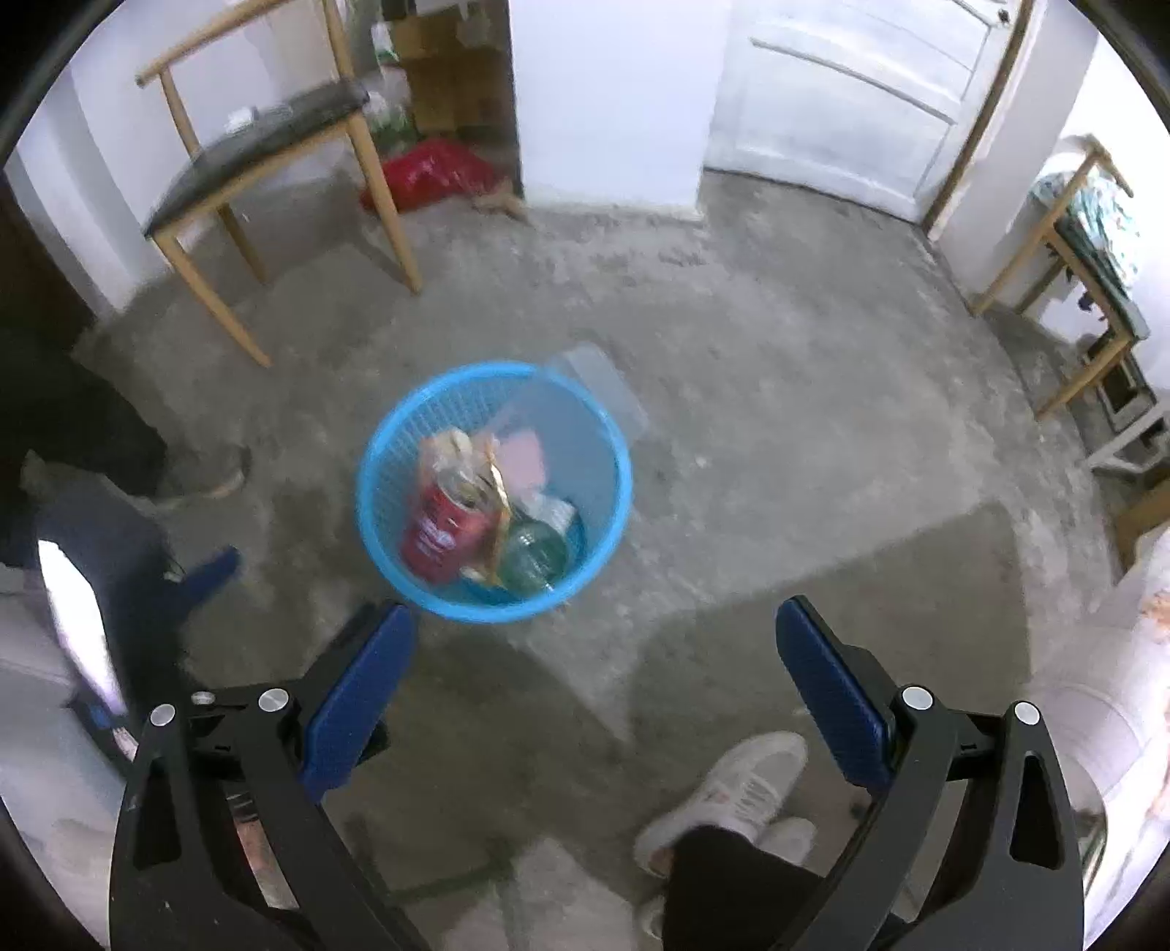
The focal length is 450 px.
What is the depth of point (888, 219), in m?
0.949
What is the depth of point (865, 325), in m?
0.747
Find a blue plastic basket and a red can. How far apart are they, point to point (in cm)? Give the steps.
Blue plastic basket: pixel (586, 457), depth ≈ 39.7 cm
Red can: pixel (453, 516), depth ≈ 34.3 cm
Difference across the image ≈ 11.6 cm
Depth difference = 39.7 - 34.3 = 5.4 cm
Distance = sqrt(difference across the image^2 + depth difference^2) = sqrt(11.6^2 + 5.4^2) = 12.8 cm
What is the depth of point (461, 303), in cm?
72.7
